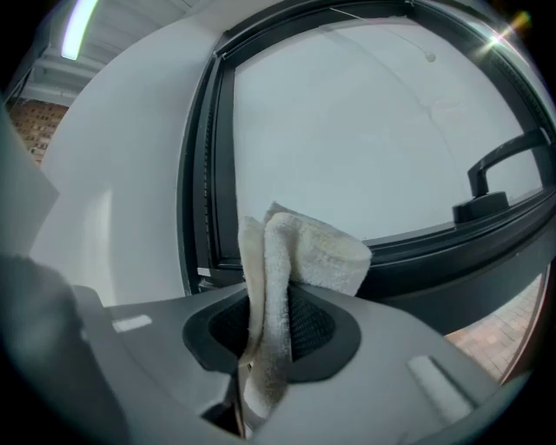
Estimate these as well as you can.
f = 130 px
Input: Let me know the depth of the white cloth at column 300, row 252. Use m.
Output: Around 0.10 m.
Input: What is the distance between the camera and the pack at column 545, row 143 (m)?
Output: The camera can't see the pack from here.
Input: Quick one: depth of pixel column 311, row 245 (m)?
Output: Around 0.09 m.
